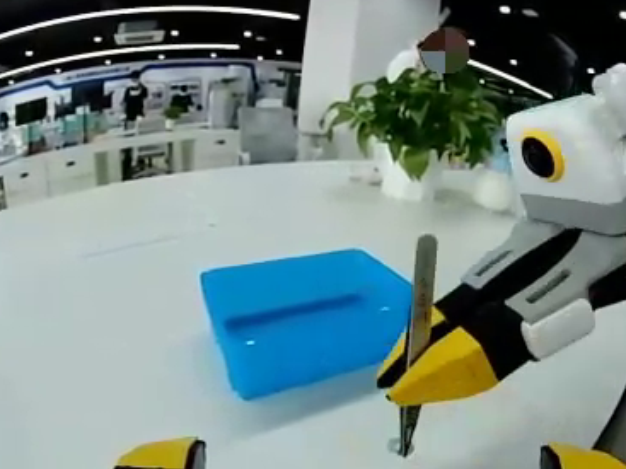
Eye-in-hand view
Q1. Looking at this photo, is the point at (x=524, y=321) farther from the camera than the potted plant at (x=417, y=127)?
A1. nope

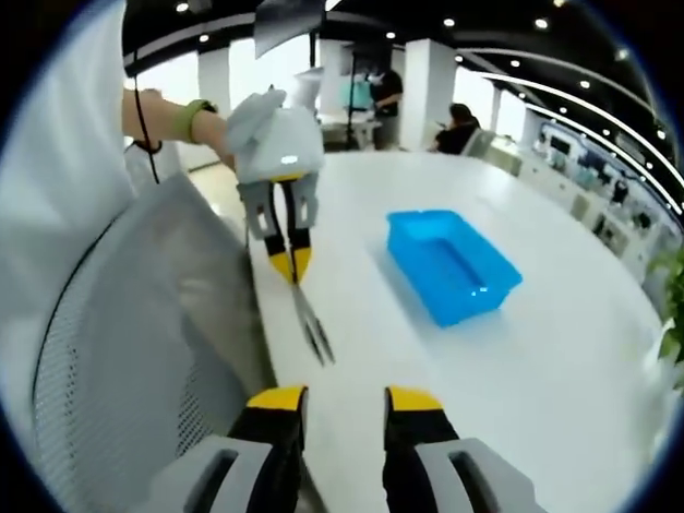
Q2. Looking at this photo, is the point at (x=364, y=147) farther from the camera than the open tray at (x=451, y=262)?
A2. yep

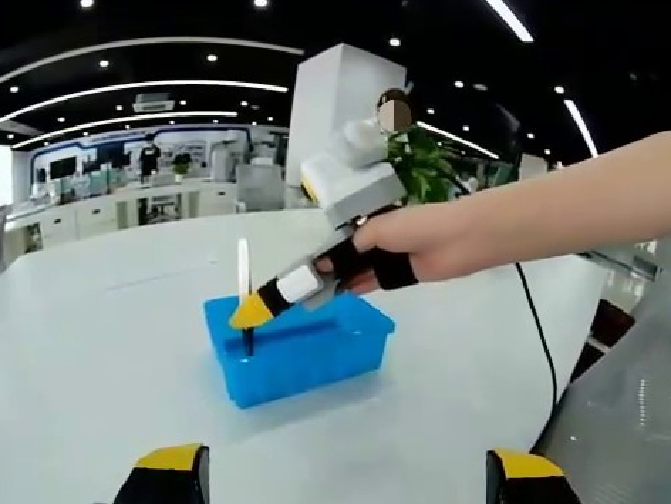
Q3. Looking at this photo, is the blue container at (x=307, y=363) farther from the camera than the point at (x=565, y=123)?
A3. nope

